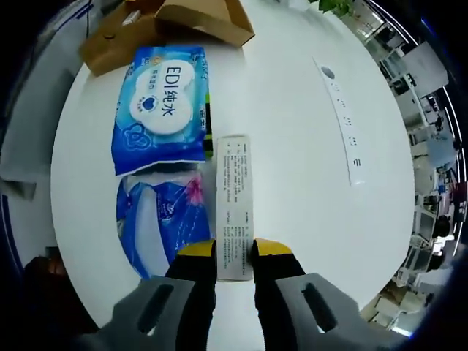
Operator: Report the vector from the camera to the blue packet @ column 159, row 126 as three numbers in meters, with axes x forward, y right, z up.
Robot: (0.138, -0.076, 0.047)
